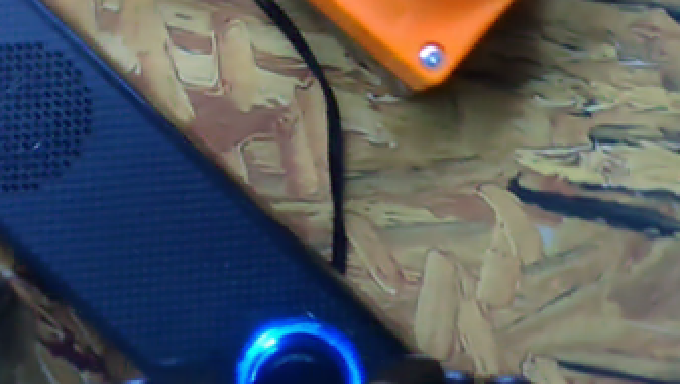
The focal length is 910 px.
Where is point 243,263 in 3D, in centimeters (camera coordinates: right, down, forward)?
(-2.9, 2.1, 27.2)

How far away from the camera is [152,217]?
27.0 centimetres

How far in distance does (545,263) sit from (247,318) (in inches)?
4.61

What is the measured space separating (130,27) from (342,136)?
0.09 m

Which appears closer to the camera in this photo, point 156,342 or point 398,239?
point 156,342

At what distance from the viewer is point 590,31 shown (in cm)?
32.9

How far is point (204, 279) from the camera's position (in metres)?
0.27

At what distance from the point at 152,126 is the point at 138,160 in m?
0.01

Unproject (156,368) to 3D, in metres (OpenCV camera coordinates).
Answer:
(-0.054, 0.052, 0.273)

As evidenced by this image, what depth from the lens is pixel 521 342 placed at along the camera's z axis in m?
0.33

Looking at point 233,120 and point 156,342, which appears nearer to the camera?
point 156,342

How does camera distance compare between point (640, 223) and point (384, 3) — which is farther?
point (640, 223)

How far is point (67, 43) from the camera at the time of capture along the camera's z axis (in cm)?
26.7

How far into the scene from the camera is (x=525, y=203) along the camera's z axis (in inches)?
13.00

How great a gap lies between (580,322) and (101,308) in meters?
0.17

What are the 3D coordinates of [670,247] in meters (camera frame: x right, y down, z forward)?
(0.118, 0.019, 0.333)

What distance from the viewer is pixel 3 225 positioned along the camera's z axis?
0.27 metres

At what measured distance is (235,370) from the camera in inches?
10.72

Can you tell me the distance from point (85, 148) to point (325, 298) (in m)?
0.08

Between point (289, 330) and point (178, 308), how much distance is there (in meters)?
0.03

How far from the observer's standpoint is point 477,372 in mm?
328
